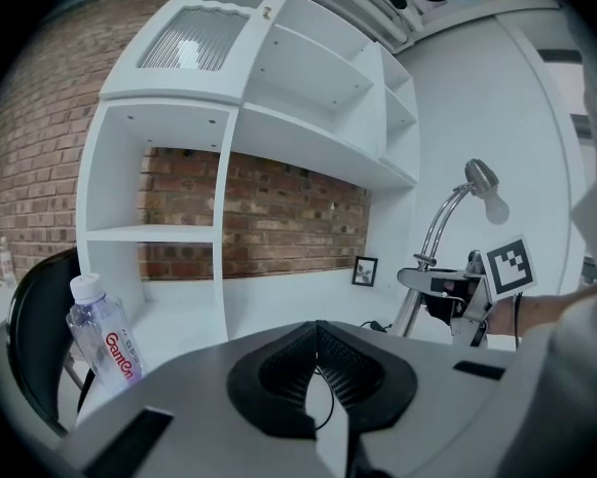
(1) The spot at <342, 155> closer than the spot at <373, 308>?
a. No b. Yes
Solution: b.
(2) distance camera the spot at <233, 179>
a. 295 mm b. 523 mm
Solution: b.
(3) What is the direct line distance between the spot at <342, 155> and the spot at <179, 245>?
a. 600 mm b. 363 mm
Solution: a.
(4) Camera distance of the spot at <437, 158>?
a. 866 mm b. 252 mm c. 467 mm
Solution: c.
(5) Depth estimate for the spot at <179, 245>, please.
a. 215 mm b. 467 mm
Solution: b.
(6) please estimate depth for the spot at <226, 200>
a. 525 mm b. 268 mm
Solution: a.
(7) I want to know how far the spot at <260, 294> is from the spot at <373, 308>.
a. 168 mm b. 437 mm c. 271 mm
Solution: b.
